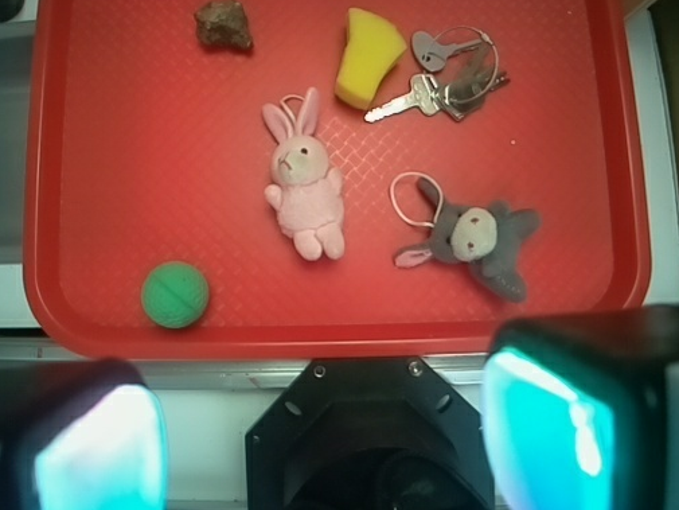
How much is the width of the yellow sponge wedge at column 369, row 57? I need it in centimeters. 3.3 cm.
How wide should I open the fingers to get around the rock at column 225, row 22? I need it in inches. 1.3 in.
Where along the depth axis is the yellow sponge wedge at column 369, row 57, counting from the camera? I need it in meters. 0.278 m.
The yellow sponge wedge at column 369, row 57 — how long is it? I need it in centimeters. 6.1 cm.
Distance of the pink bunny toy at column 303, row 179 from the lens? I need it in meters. 0.259 m.
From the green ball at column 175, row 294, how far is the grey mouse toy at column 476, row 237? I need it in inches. 7.2 in.
